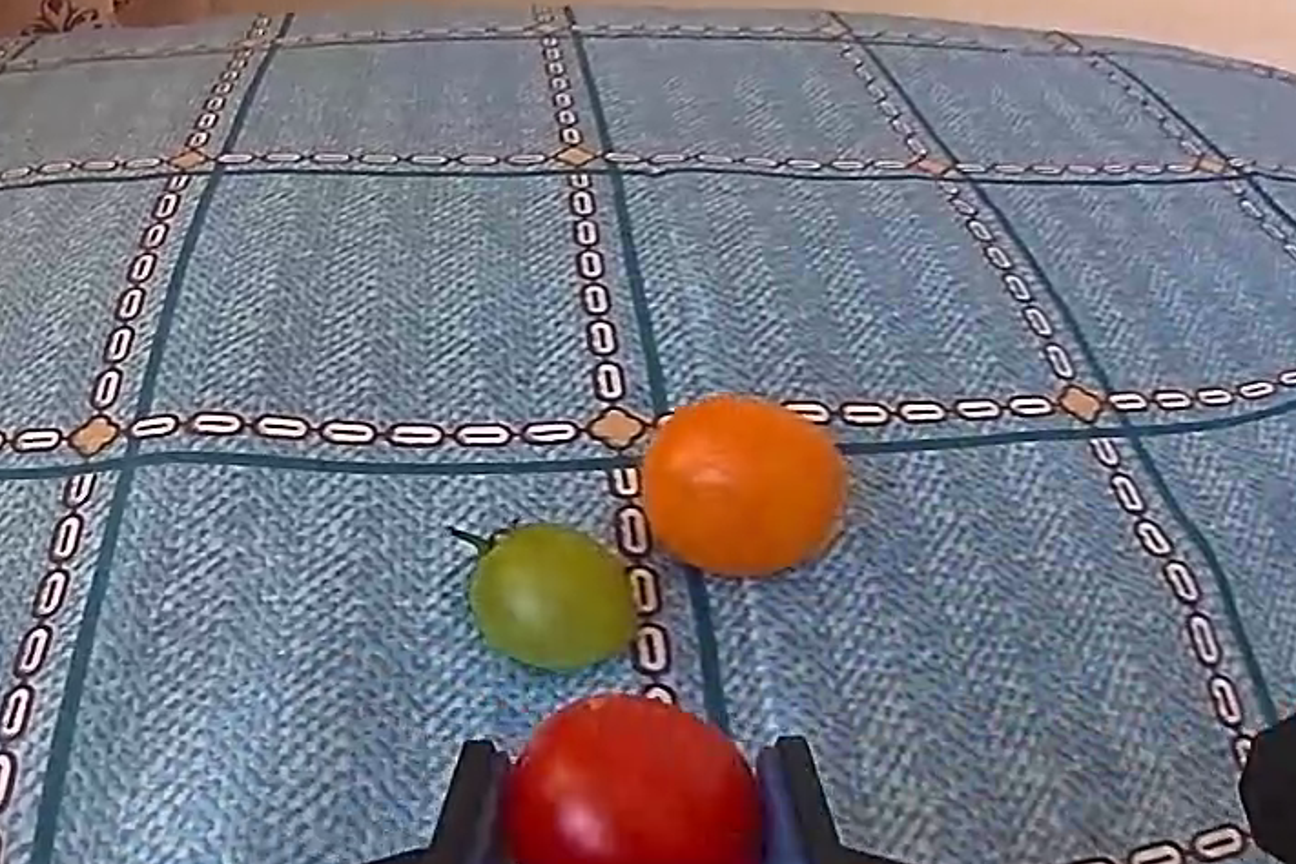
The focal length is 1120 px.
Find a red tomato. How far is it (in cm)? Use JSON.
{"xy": [629, 810], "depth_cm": 10.7}
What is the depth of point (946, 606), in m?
0.24
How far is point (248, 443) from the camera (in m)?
0.25
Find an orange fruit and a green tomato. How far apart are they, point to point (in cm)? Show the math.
Orange fruit: pixel (740, 480), depth ~ 22.2 cm
Green tomato: pixel (549, 587), depth ~ 20.8 cm
Offset in the image plane ~ 4.2 cm
Depth offset = 22.2 - 20.8 = 1.4 cm
Total distance = sqrt(offset in the image plane**2 + depth offset**2) = sqrt(4.2**2 + 1.4**2) = 4.4 cm
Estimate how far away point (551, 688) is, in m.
0.22
